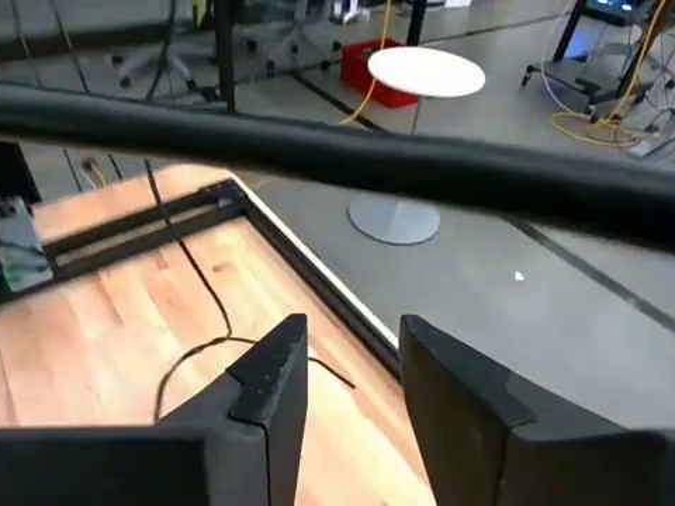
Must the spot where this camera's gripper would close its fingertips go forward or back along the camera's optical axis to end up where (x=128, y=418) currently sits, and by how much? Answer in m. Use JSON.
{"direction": "forward", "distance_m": 0.353}

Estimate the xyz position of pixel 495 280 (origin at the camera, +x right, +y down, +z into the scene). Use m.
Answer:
(0.612, 0.106, 1.797)

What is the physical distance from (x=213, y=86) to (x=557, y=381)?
2393 millimetres

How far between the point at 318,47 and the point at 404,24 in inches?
32.65

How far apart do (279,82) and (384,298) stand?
1.86 metres

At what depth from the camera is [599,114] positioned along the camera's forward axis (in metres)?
2.87

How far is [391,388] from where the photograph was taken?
0.52 m

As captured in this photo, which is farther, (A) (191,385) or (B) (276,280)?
(B) (276,280)

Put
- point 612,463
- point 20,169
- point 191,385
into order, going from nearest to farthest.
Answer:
point 612,463
point 191,385
point 20,169

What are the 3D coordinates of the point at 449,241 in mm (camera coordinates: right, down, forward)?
(468, -50, 1942)

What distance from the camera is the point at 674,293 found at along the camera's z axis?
72.89 inches

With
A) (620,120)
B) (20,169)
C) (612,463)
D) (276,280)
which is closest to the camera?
(612,463)

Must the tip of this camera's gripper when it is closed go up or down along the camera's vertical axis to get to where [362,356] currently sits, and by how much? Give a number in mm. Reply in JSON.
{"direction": "down", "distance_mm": 105}

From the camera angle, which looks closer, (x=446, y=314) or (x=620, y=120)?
(x=446, y=314)

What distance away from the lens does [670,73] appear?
2.98m

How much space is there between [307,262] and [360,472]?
28.3 centimetres

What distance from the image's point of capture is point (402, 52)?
1.65 metres

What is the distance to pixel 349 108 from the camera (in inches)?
107.34

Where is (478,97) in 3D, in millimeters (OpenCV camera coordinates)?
(912, -1007, 2989)

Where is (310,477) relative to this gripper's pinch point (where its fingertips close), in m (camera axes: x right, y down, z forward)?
(-0.032, 0.199, 0.329)

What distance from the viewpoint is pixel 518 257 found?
190.4cm

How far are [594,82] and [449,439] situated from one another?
11.492 feet

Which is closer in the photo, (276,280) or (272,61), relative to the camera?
(276,280)

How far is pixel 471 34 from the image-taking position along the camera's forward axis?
12.622 feet

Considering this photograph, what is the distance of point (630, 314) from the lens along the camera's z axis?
68.65 inches

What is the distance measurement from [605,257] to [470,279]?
64.1 cm

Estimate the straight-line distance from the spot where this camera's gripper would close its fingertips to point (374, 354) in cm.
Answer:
45.2
